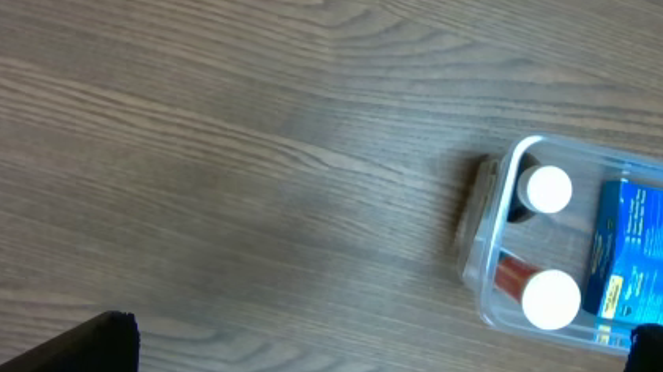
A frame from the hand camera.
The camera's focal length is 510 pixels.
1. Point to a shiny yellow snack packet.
I don't see a shiny yellow snack packet.
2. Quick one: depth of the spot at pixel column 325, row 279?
Roughly 41.8 centimeters.
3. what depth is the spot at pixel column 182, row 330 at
About 41.6 centimeters.
